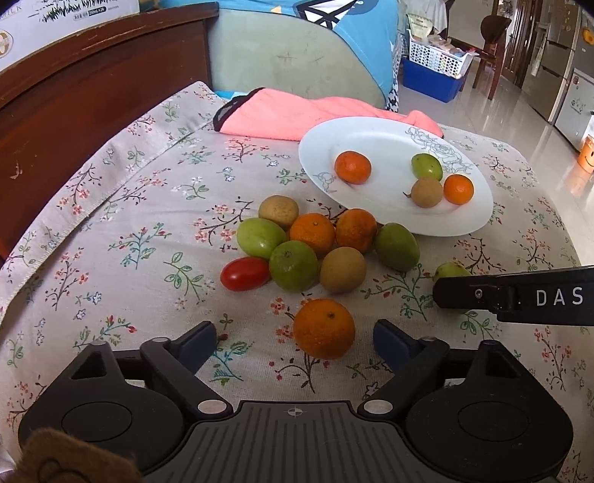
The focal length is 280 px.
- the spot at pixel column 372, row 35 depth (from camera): 33.5 cm
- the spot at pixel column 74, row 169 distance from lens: 23.4 cm
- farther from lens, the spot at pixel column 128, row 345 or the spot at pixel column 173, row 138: the spot at pixel column 173, row 138
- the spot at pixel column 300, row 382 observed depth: 14.0 cm
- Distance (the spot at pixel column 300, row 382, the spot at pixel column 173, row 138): 31.6 cm
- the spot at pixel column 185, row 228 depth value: 21.3 cm
